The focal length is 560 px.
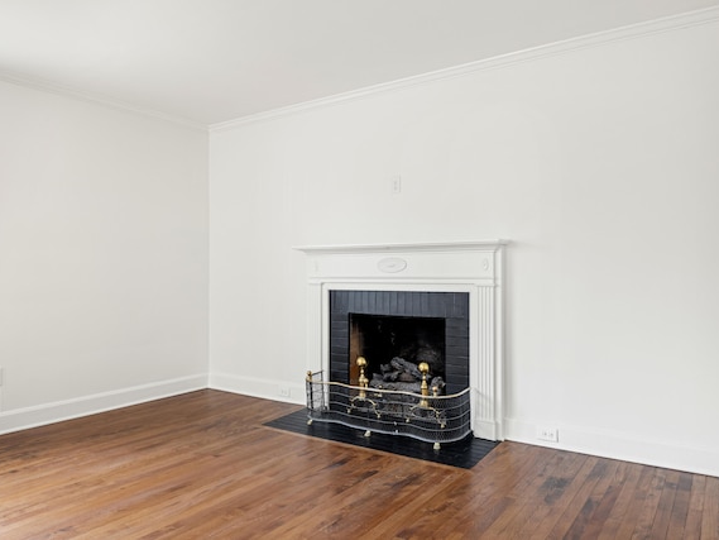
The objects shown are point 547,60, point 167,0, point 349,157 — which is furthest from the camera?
point 349,157

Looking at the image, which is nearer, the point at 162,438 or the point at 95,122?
the point at 162,438

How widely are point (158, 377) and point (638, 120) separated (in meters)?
4.12

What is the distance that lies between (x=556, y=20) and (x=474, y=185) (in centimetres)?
109

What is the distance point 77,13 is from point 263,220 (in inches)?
88.3

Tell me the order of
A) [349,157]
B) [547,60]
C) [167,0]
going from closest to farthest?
[167,0], [547,60], [349,157]

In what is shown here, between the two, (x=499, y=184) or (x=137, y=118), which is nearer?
(x=499, y=184)

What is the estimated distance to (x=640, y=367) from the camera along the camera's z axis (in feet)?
10.6

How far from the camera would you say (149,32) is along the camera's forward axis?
324 centimetres

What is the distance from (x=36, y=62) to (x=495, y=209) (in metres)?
3.18

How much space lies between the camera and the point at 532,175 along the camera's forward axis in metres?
3.57

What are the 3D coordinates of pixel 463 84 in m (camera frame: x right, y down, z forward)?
(0.71, -1.27, 3.84)

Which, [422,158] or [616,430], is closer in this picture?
[616,430]

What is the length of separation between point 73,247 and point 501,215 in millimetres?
3170

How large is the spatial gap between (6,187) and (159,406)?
2.00 m

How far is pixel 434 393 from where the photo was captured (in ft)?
12.4

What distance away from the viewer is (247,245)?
5023 mm

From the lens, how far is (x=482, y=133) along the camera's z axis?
3760 millimetres

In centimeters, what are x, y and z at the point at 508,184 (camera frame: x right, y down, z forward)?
(97, -56, 365)

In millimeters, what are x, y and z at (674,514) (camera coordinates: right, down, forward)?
(1430, 1108, 2569)

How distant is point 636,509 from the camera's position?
2620 millimetres

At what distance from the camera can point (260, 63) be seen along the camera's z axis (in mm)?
3728

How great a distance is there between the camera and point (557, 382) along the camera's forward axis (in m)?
3.47
